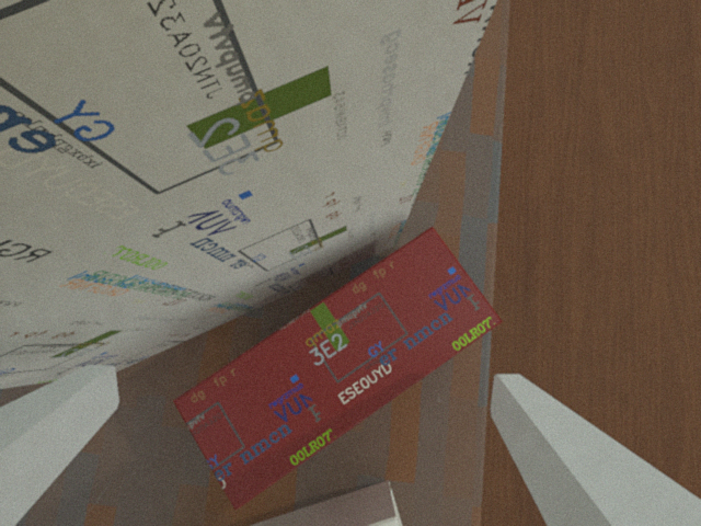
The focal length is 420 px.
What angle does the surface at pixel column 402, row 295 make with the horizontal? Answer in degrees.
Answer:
0
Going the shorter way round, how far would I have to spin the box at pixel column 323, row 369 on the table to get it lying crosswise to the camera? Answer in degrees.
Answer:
34
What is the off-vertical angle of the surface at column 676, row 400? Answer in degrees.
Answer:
90
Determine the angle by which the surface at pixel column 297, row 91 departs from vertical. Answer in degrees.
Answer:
0
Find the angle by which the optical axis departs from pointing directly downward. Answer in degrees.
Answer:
10
